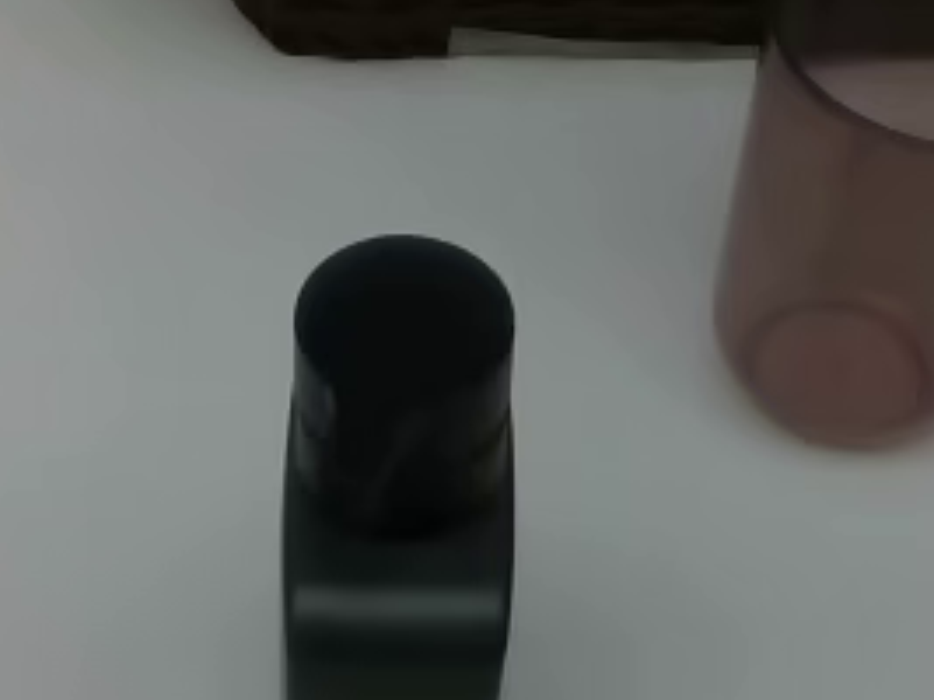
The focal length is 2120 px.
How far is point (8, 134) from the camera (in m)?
0.510
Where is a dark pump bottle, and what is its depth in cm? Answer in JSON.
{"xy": [404, 439], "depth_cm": 27.9}
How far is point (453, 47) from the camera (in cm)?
53.3
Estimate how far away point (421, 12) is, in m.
0.517
